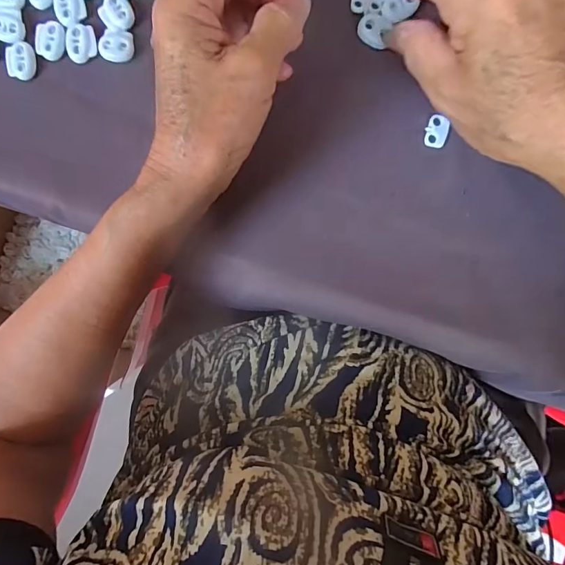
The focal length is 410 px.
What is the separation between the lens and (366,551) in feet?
0.55

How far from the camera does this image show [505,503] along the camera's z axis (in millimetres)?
262

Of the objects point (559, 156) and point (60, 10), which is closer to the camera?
point (559, 156)

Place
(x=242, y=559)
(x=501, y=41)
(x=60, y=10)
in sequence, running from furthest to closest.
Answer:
(x=60, y=10), (x=501, y=41), (x=242, y=559)

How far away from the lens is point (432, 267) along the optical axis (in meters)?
0.27

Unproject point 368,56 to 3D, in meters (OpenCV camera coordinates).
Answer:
(0.050, -0.134, 0.270)

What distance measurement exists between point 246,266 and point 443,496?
0.568ft

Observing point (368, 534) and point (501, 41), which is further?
point (501, 41)

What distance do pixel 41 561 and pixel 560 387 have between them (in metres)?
0.32

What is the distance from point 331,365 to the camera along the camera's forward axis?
0.884 feet

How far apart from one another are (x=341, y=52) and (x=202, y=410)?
0.791 ft

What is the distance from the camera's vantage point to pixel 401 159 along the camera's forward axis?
10.80 inches

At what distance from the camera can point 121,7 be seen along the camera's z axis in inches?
10.40

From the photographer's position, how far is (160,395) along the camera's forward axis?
0.983ft

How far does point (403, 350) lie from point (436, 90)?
15.4cm

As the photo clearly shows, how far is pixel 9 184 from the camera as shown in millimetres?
270

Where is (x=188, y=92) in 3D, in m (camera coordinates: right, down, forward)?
(-0.045, -0.087, 0.197)

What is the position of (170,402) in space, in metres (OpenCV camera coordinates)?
(-0.084, 0.090, 0.290)

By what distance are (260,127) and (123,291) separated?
116 millimetres

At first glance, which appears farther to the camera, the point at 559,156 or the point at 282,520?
the point at 559,156

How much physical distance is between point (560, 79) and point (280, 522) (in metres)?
0.22

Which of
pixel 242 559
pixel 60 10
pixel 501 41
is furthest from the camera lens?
pixel 60 10

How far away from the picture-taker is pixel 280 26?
0.21 m
